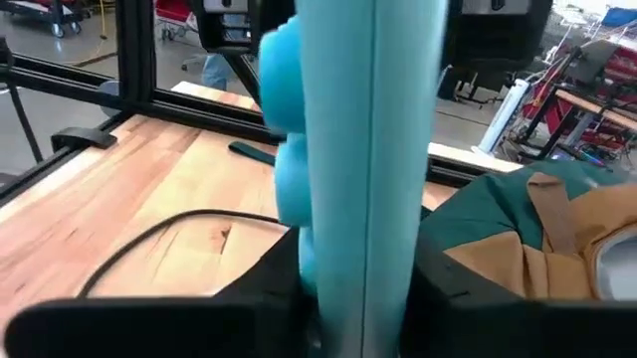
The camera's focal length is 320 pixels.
<question>The surface at (99, 269) is how far from the camera? No need to be exact.</question>
<answer>Around 10 inches.</answer>
<question>What's the depth to the surface at (576, 28)? No need to be exact.</question>
<answer>Around 117 inches.</answer>
<question>Give the depth of the surface at (402, 320) relative to the camera. No need to be exact.</question>
<answer>Around 3 inches.</answer>
<question>The surface at (341, 34) nearer to the lens than the surface at (561, 142)? (yes/no)</question>
<answer>Yes.</answer>
<question>Quick one: the surface at (241, 259) or the surface at (532, 40), which is farther out from the camera?</question>
<answer>The surface at (241, 259).</answer>
<question>Give an estimate of the distance between the surface at (241, 259) and the surface at (561, 142). No need to be exact.</question>
<answer>Around 155 inches.</answer>
